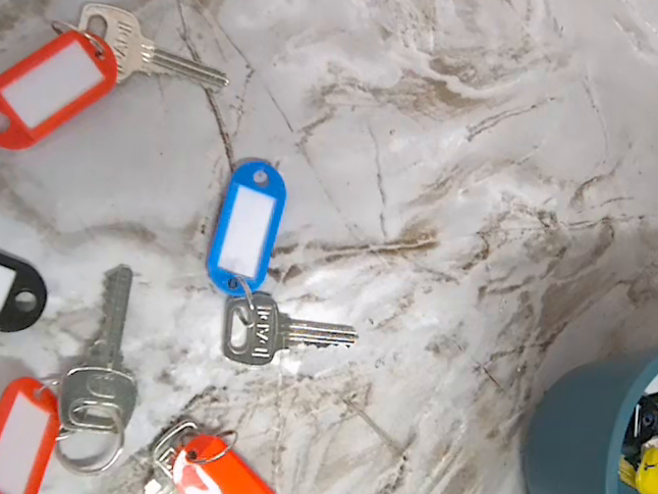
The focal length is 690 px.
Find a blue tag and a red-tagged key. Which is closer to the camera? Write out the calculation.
Blue tag: at (253, 199), depth: about 25.4 cm
Red-tagged key: at (62, 80), depth: about 22.9 cm
Depths: 22.9 < 25.4
Closer: red-tagged key
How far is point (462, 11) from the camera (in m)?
0.303
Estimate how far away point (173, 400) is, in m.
0.241
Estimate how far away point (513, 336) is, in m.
0.303
